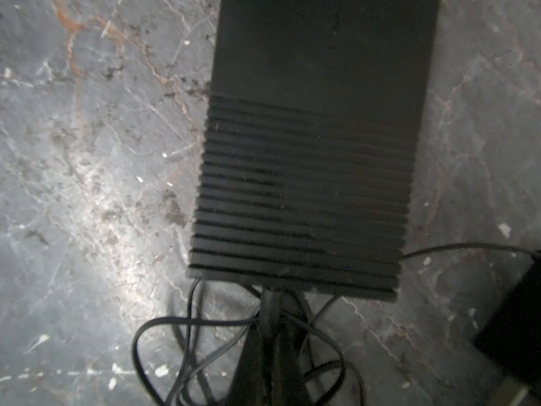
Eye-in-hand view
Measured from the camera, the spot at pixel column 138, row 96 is 9.0 centimetres away.
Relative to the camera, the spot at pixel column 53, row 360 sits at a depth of 9.3 centimetres.
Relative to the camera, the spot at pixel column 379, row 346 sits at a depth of 10.1 centimetres.
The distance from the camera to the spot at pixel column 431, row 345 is 10.3 centimetres.
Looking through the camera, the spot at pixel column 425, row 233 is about 10.0 centimetres away.
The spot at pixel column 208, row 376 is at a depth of 9.7 centimetres.
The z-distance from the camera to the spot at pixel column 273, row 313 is 8.4 centimetres.
